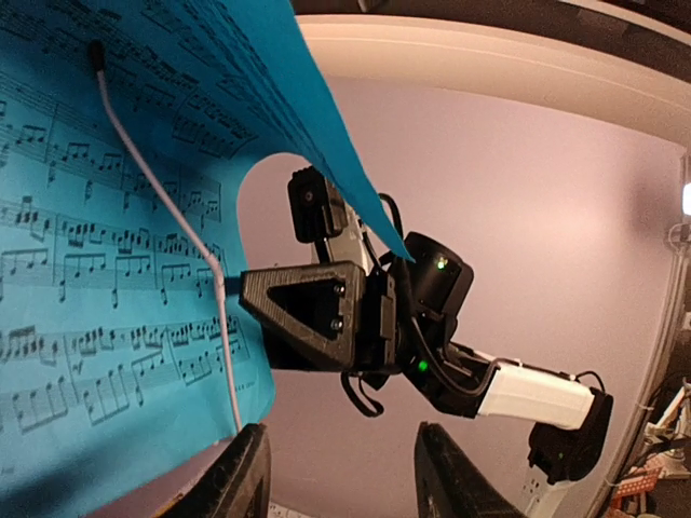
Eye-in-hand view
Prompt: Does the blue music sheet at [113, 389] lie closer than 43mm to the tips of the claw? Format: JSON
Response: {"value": false}

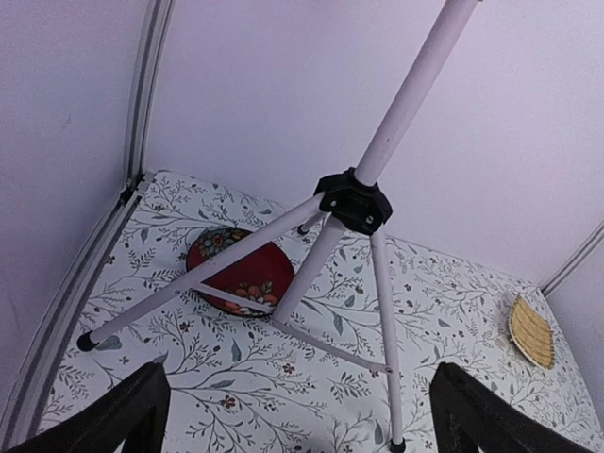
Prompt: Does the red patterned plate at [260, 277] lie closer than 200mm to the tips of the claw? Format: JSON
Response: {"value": false}

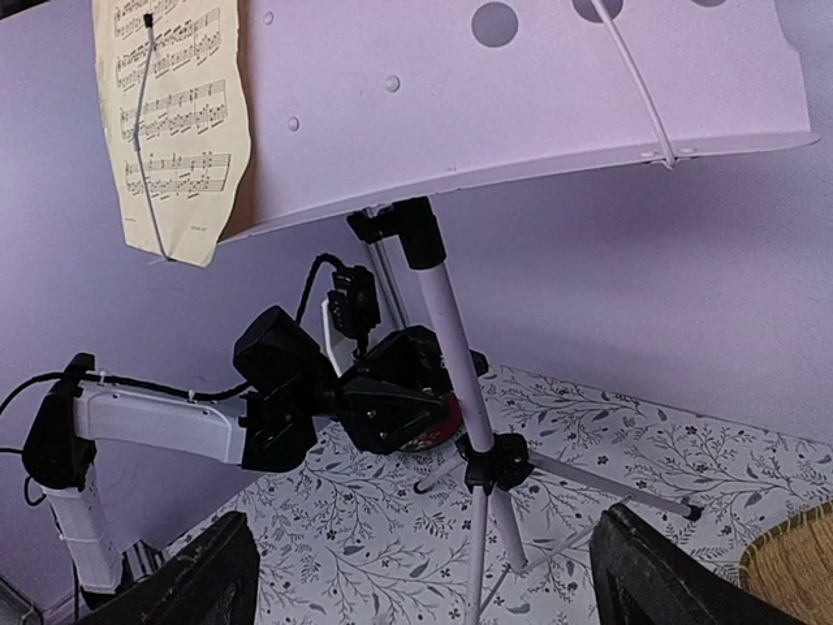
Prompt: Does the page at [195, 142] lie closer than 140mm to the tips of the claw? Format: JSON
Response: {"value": false}

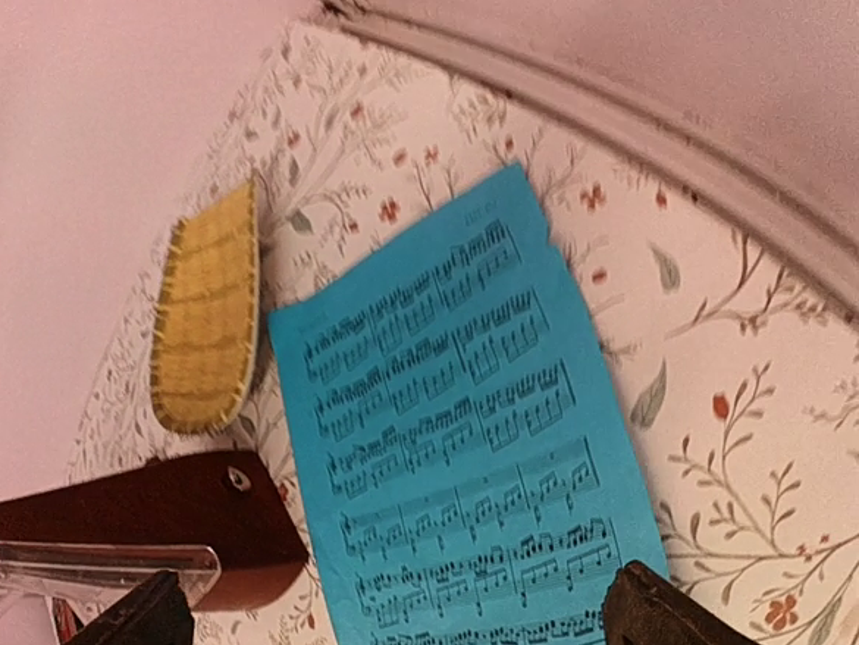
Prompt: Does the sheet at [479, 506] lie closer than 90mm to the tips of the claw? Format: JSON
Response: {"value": false}

